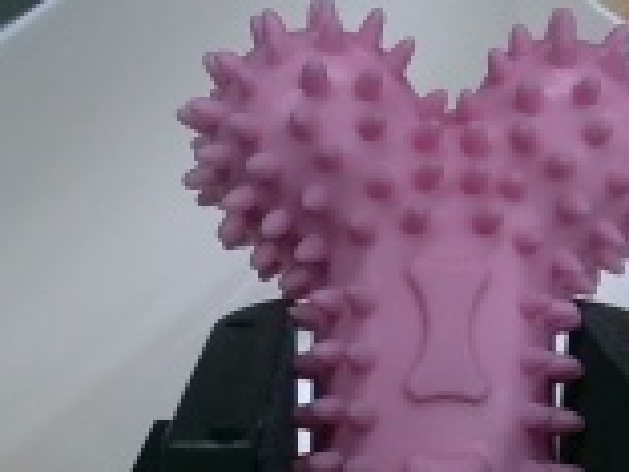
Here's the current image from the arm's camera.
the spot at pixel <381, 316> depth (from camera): 7.8 cm
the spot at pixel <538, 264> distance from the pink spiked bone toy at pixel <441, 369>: 1.5 cm
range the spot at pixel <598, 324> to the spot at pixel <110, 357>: 22.2 cm
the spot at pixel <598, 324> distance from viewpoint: 8.5 cm
